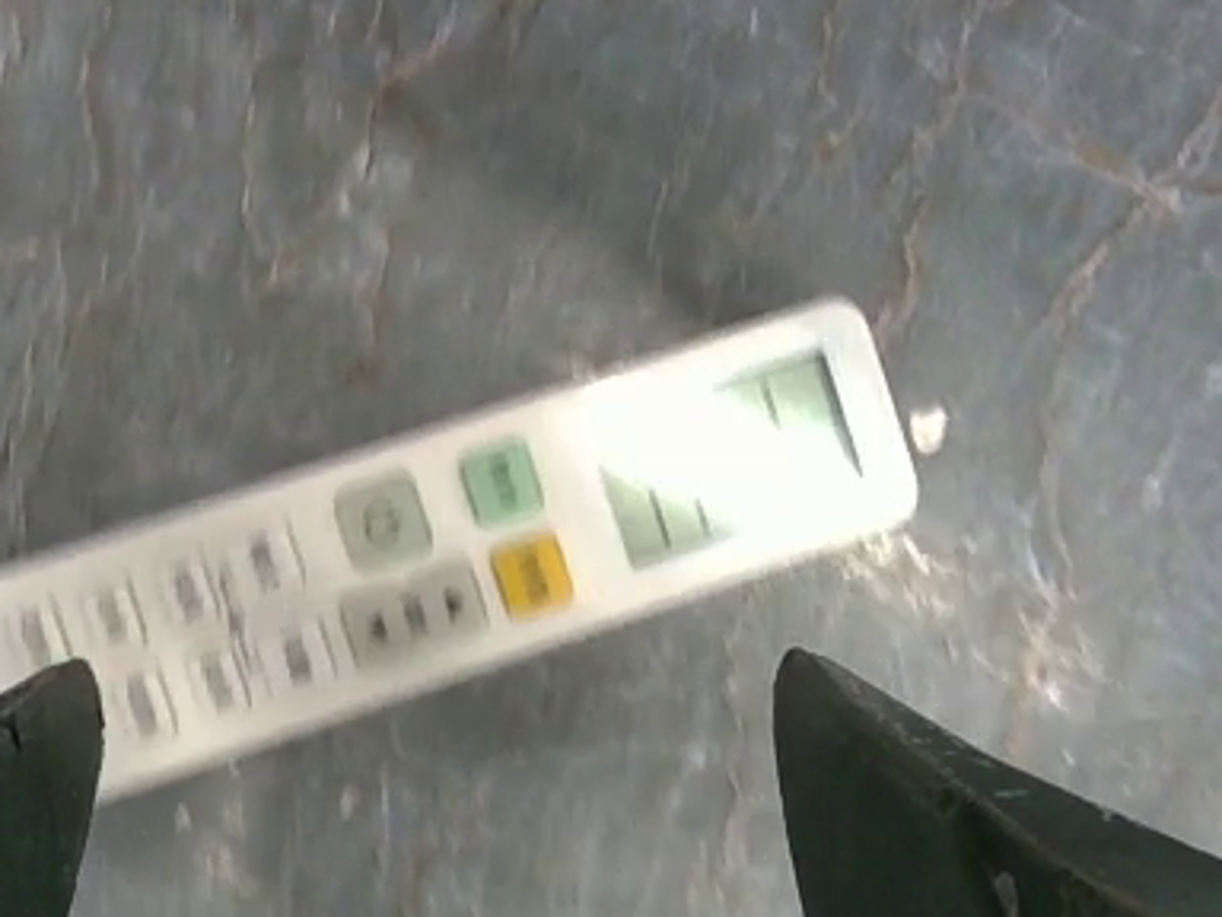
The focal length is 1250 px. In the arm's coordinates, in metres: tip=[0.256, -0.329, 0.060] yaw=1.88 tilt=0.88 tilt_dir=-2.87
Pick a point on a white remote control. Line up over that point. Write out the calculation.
White remote control: at (275, 609)
Spot straight below the gripper: (426, 670)
Error right in the picture: about -0.021 m
Error up in the picture: about 0.009 m
Picture right, in the arm's axes = (cos(yaw), sin(yaw)) = (cos(1.88), sin(1.88)) = (-0.304, 0.953)
Picture up, in the arm's axes = (-sin(yaw), cos(yaw)) = (-0.953, -0.304)
Move = error right * picture right + error up * picture up = -0.021 * (-0.304, 0.953) + 0.009 * (-0.953, -0.304) = (-0.002, -0.023) m
Target = tip + move = (0.256, -0.329) + (-0.002, -0.023) = (0.254, -0.352) m
Length of the move = sqrt((-0.002)^2 + (-0.023)^2) = 0.023 m
Lined up before moving (within 0.02 m)? 0.023 >= 0.02, so no
